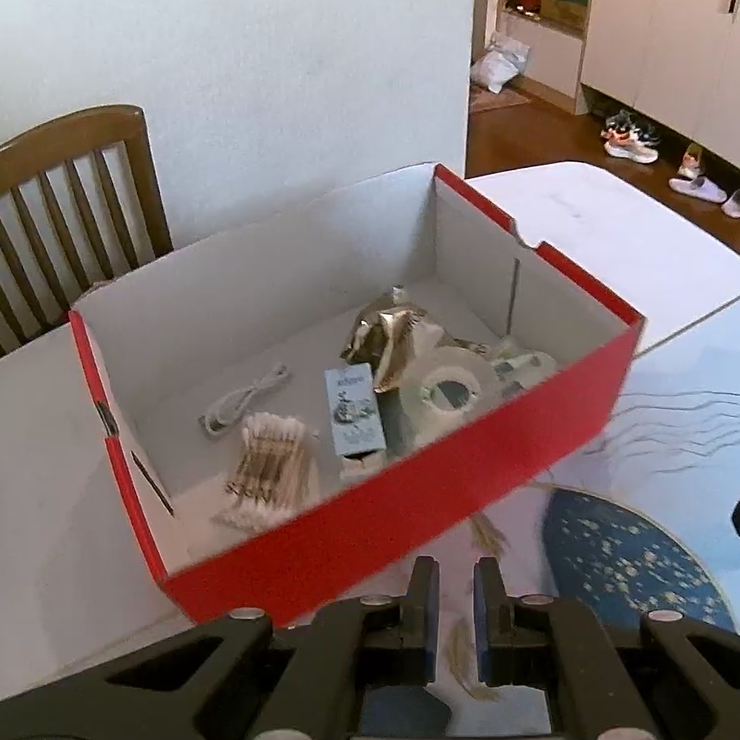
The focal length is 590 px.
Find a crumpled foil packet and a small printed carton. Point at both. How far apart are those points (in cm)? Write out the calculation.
Crumpled foil packet: at (388, 340), depth ≈ 37.2 cm
Small printed carton: at (354, 411), depth ≈ 35.7 cm
Offset across the image ≈ 4.9 cm
Depth offset = 37.2 − 35.7 = 1.5 cm
Straight-line distance = √(offset across the image² + depth offset²) = √(4.9² + 1.5²) = 5.1 cm
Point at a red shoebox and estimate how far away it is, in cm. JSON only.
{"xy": [384, 505], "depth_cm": 26.7}
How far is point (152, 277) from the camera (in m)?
0.330
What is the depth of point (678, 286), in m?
0.506
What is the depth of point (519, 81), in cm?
262.7
